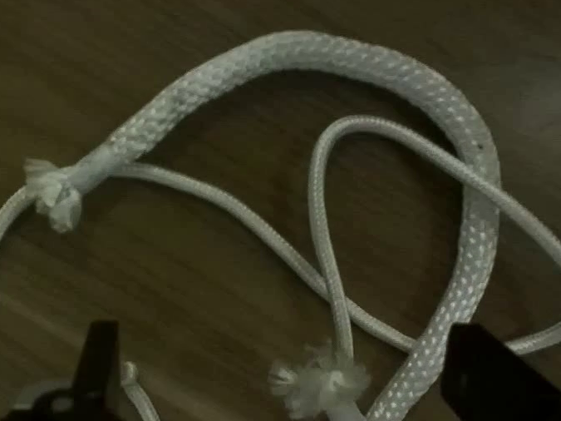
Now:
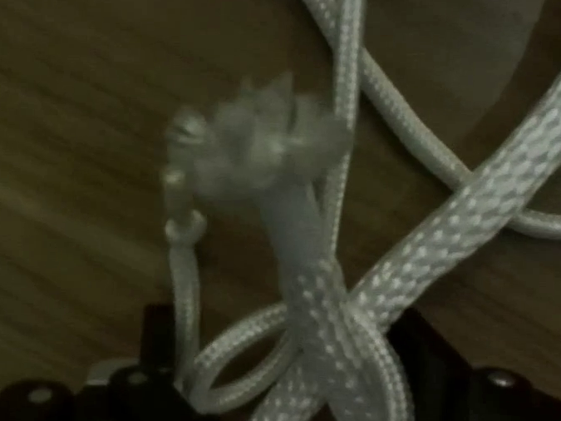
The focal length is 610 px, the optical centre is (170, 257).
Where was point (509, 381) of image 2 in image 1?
on the gripper
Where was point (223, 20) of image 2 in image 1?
[174, 224]
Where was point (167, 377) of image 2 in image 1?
on the gripper
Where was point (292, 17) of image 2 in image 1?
[215, 226]
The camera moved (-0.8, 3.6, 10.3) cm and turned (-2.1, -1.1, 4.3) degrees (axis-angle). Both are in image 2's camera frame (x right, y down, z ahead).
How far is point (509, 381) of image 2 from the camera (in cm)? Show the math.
Match in image 1: it moves with the camera, so can't triangulate
Depth ≈ 12.2 cm
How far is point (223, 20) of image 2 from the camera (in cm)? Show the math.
Match in image 1: (174, 224)
Lens distortion: small
Corrected for the turn = (174, 224) rotated by (2.1, 1.1, -4.3) degrees = (182, 201)
Disparity in y = 201 - 20 = 181 px
Pixels from centre = 201 - 257 = -56 px
Depth = (focal length × move down - pixels from centre × move ahead) / disparity = (610 × 3.6 - (-56) × 10.3) / 181 = (2196 - (-576.8)) / 181 = 2772.8 / 181 = 15.3 cm
